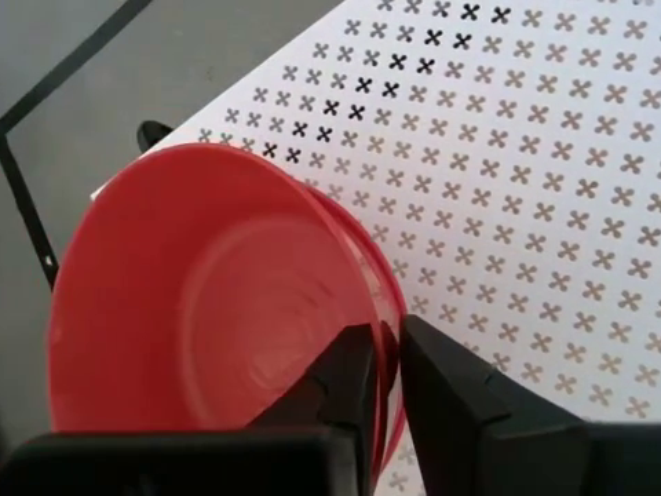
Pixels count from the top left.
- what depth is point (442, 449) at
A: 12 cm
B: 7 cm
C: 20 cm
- B: 7 cm
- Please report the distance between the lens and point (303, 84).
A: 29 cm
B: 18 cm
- B: 18 cm
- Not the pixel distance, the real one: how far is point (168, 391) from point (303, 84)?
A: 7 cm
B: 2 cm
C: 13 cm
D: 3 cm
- C: 13 cm
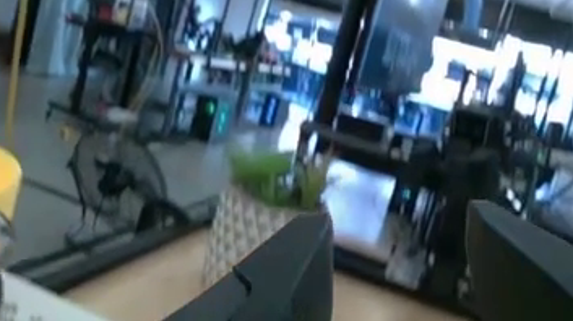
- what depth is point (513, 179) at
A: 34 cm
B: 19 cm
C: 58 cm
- C: 58 cm
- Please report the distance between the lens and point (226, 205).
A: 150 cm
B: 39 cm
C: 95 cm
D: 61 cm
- D: 61 cm
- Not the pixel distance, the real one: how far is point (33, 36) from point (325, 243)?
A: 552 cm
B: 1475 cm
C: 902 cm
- A: 552 cm
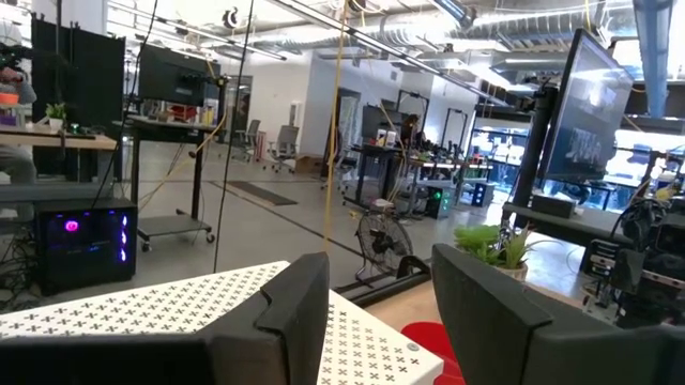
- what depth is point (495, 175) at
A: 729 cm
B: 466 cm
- B: 466 cm
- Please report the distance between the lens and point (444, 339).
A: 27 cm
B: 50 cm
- B: 50 cm
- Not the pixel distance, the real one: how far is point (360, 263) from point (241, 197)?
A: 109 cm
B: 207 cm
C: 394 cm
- B: 207 cm
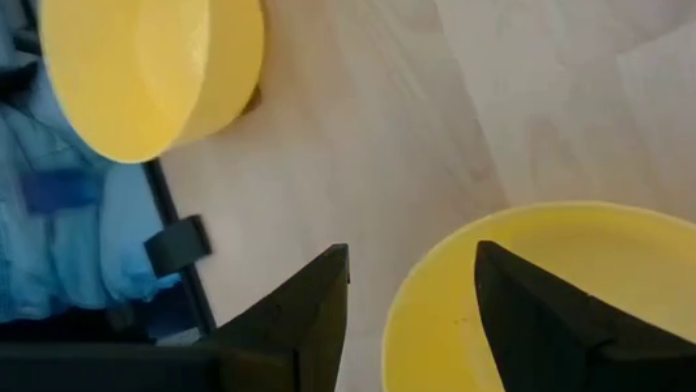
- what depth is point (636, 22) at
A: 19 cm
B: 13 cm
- B: 13 cm
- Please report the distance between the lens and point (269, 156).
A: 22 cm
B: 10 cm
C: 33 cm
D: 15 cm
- A: 22 cm
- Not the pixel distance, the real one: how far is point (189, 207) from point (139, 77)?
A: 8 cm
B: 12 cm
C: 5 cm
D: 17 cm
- A: 8 cm
